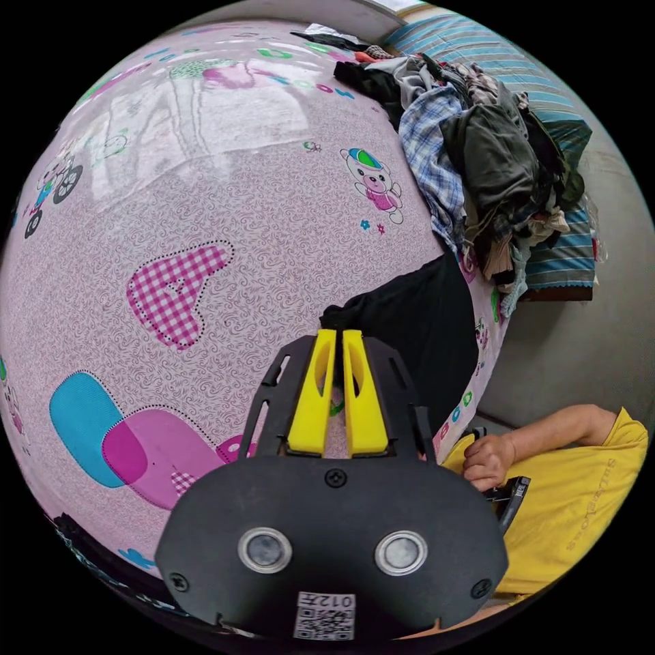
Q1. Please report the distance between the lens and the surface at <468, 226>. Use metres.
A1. ~0.460 metres

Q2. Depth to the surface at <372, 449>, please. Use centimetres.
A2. ~6.2 centimetres

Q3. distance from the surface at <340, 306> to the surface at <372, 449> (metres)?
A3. ~0.222 metres

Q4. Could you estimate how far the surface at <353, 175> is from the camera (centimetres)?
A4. ~27.9 centimetres

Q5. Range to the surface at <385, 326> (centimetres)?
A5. ~27.3 centimetres

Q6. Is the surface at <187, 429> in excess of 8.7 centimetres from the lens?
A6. yes

